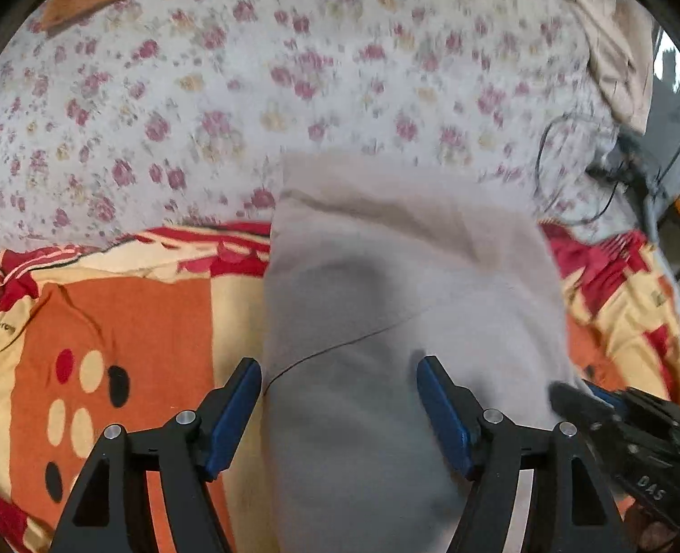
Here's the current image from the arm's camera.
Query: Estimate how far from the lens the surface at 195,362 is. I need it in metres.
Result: About 0.171m
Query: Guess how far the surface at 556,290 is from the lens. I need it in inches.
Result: About 5.9in
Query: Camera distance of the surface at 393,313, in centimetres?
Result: About 12.8cm
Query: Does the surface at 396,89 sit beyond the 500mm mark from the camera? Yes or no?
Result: No
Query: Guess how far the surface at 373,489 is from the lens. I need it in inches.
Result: About 3.0in
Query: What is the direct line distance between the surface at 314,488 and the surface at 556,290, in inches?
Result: About 7.4in
